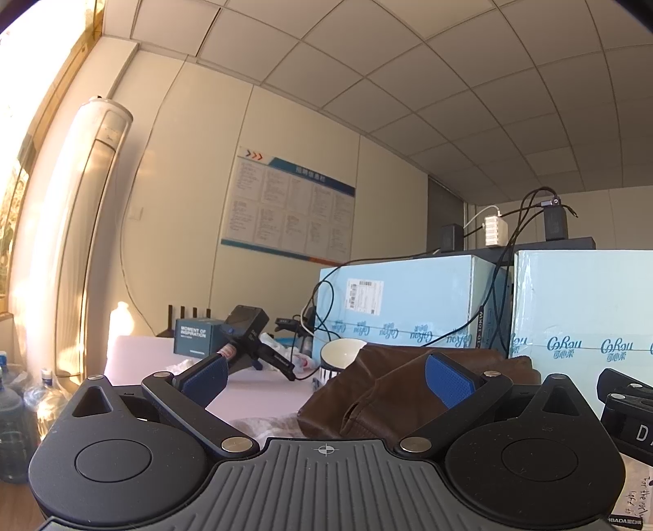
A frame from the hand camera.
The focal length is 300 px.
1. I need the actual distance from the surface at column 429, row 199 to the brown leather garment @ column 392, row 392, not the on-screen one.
About 11.7 feet, straight-line.
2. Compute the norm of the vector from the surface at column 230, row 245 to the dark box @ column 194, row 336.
I'd say 4.7 feet.
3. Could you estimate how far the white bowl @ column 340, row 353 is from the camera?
Roughly 2.0 feet from the viewpoint.
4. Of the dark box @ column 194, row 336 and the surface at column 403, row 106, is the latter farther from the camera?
Yes.
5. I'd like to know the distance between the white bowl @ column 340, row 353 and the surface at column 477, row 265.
1.1 feet or so.
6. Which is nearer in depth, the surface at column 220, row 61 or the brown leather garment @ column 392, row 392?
It looks like the brown leather garment @ column 392, row 392 is nearer.
